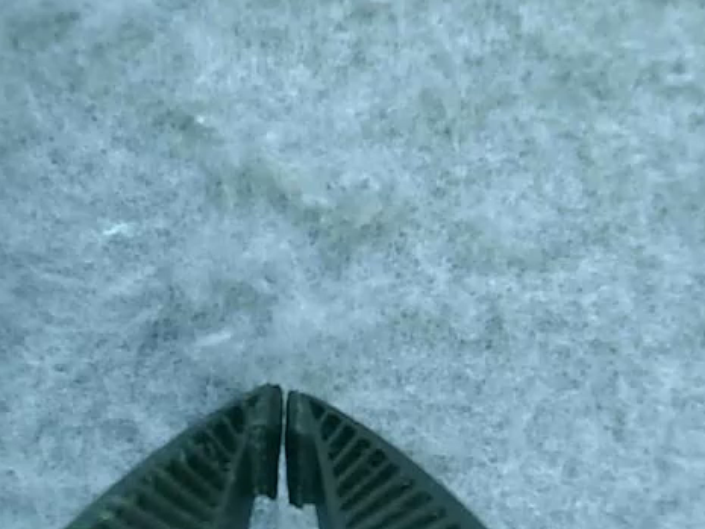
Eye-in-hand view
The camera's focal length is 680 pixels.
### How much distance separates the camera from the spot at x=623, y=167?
14.2 cm

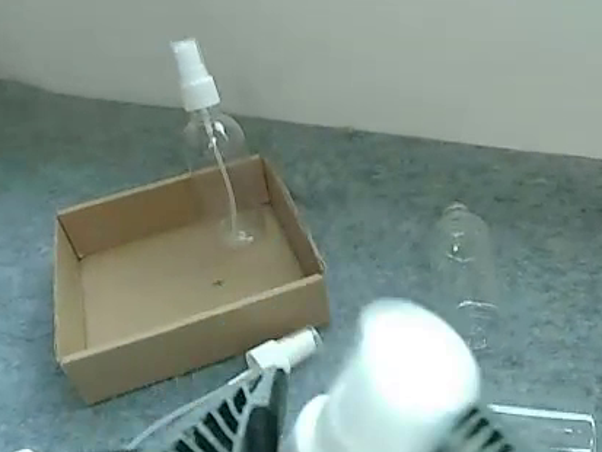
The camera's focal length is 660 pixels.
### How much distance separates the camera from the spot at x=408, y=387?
10.2 cm

